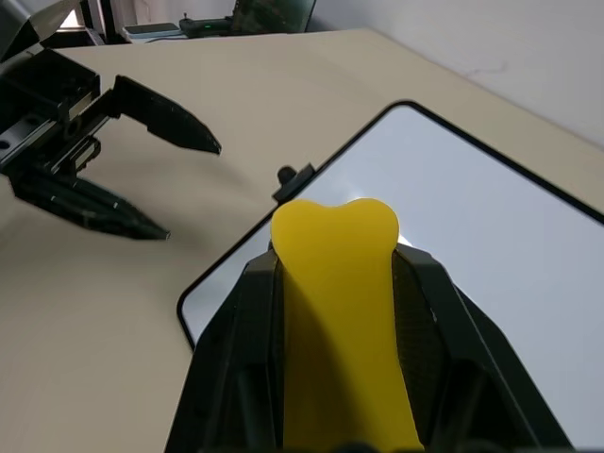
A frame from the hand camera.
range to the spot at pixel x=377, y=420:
81 mm
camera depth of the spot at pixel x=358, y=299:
89 mm
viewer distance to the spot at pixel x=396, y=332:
86 mm
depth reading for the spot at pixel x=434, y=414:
65 mm
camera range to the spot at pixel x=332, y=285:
89 mm
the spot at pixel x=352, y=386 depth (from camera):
83 mm
